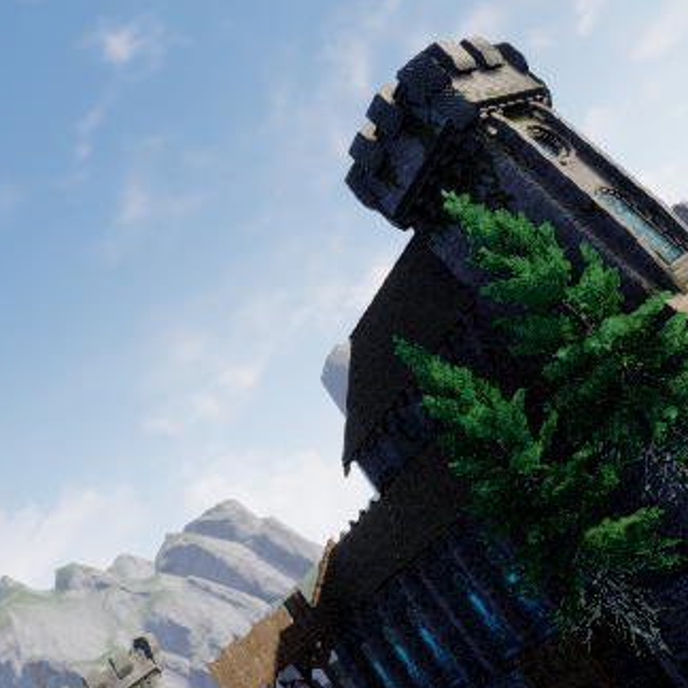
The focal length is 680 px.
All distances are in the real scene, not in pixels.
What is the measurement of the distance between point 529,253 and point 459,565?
16.4 meters

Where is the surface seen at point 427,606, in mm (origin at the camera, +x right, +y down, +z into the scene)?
(4019, 11971, 35513)

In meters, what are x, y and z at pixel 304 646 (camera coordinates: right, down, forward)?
(-2.01, 15.00, 38.58)

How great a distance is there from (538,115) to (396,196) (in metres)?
7.19

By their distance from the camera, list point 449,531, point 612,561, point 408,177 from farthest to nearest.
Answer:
1. point 449,531
2. point 408,177
3. point 612,561

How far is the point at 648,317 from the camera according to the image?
19446mm

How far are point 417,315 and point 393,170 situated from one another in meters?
7.77

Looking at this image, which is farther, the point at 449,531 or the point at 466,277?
the point at 449,531

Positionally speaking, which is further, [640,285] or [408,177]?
[408,177]

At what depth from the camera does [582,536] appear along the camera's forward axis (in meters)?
22.4

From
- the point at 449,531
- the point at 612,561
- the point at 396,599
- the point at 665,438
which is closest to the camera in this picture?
the point at 665,438

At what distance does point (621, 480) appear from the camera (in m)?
24.7

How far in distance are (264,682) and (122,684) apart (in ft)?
113

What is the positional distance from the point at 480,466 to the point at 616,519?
4.44 meters

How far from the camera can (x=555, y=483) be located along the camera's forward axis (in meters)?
22.2

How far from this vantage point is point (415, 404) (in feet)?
115

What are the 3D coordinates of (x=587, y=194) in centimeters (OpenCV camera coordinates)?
(933, -588, 2557)

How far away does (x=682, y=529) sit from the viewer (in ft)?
77.7

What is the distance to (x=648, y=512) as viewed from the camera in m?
22.4

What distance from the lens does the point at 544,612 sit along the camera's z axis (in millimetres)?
29929

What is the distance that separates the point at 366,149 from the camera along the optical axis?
97.7 feet

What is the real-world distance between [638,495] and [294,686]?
866 inches

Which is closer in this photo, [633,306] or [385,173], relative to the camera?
[633,306]
